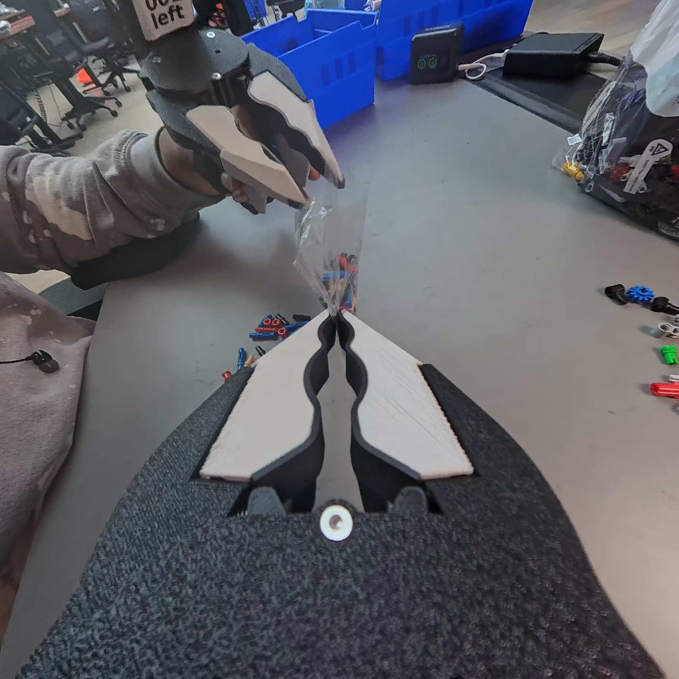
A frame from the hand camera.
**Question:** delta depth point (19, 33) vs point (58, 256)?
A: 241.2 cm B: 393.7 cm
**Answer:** A

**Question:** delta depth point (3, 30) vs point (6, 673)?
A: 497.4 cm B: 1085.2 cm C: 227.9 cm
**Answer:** C

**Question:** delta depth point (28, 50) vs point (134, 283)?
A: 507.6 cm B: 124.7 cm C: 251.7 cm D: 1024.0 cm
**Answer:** C

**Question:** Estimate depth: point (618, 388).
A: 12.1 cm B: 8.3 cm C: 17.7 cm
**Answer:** C

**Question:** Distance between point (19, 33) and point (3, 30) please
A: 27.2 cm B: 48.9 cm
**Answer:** B

